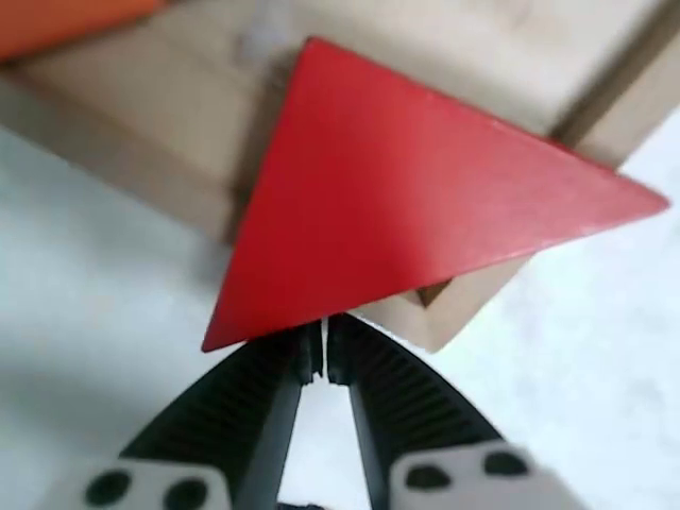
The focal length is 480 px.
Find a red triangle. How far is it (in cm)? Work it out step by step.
Location: (395, 190)
Edges: (370, 61), (437, 282)
Size in the image = √((437 − 370)² + (282 − 61)²) = 231 px
Physical size ≈ 4.4 cm
Distance from the camera = focal length × physical size ÷ size in the image = 480 × 4.4 ÷ 231 = 9.1 cm
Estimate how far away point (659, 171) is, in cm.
10.1
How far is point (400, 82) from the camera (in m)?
0.083
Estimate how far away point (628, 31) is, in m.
0.087
